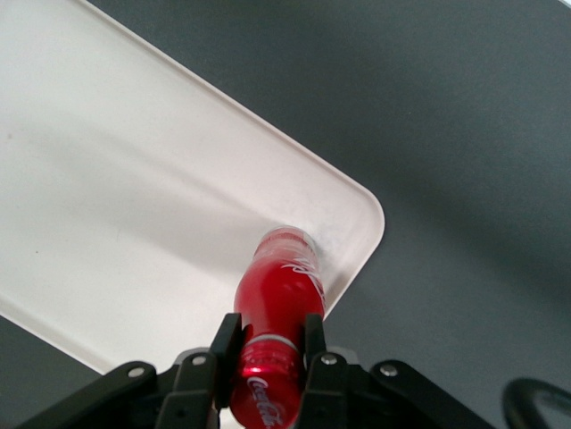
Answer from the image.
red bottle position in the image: (277, 291)
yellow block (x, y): no yellow block in view
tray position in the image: (134, 179)
